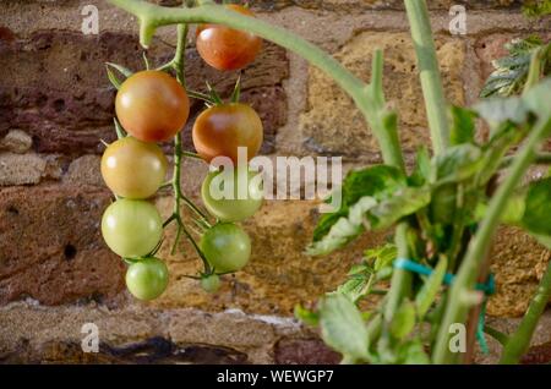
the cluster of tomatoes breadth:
69 mm
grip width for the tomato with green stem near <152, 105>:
31 mm
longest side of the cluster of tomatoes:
135 mm
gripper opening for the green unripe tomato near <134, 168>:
29 mm
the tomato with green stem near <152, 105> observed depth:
507 mm
